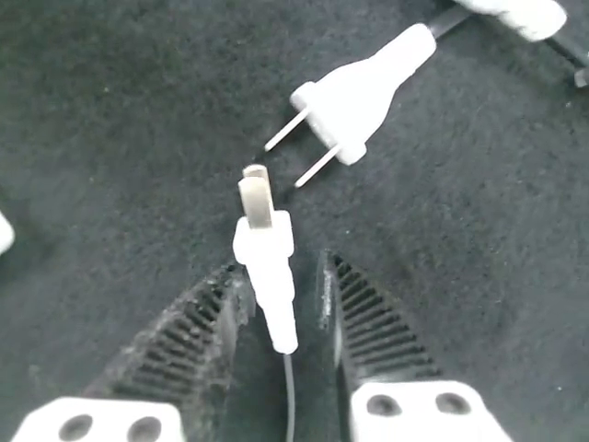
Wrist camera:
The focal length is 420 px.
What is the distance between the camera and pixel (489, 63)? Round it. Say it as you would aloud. twelve centimetres
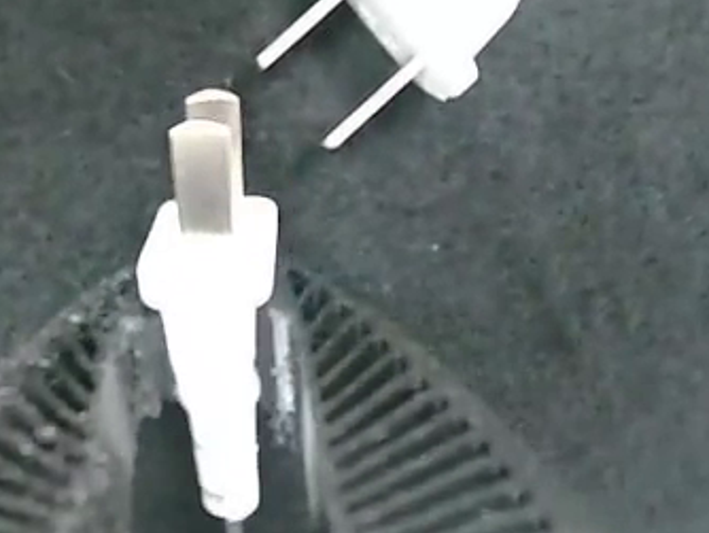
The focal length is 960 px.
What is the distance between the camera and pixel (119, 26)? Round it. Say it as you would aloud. eleven centimetres
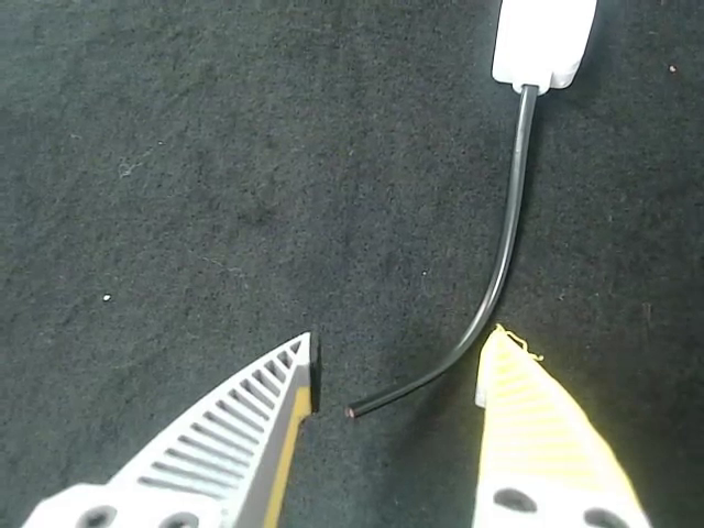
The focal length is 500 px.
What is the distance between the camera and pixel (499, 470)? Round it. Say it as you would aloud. nine centimetres
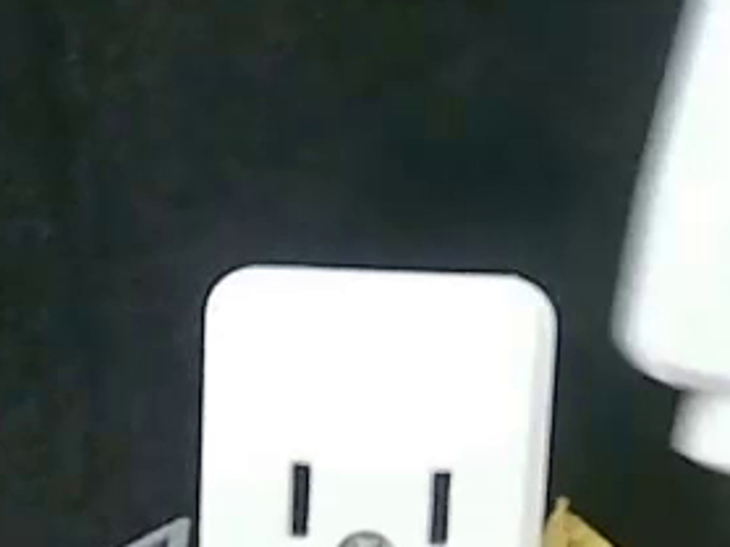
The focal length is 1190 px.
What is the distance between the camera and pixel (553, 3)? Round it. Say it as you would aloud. thirteen centimetres
